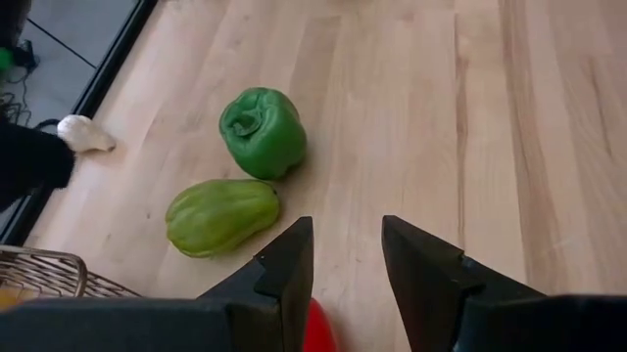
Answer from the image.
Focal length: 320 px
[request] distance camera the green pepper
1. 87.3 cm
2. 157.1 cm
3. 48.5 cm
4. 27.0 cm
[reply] 4.
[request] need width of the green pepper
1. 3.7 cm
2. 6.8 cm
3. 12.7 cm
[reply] 2.
